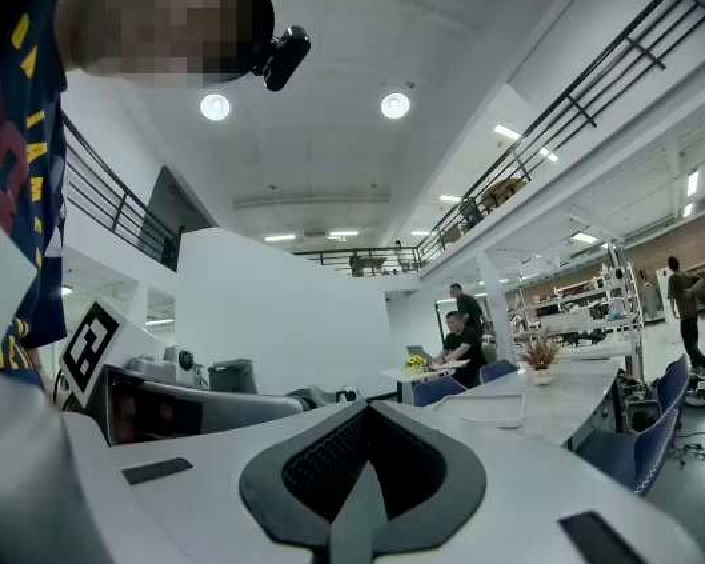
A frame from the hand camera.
Operator: So which is further, the spot at pixel [215, 330] or the spot at pixel [535, 203]?
Robot: The more distant is the spot at pixel [215, 330].
Operator: Where along the depth axis is the spot at pixel [288, 308], counting from the camera?
Robot: I'd say 10.7 feet.
Operator: At what distance from the camera does the spot at pixel [184, 236] appear?
Robot: Somewhere near 10.4 feet.
Operator: From where this photo was taken, how far away is the spot at pixel [453, 131]?
Robot: It's 11.4 feet away.
Operator: Estimate the true distance between the spot at pixel [203, 316] and the spot at pixel [455, 195].
Robot: I'd say 23.3 feet.
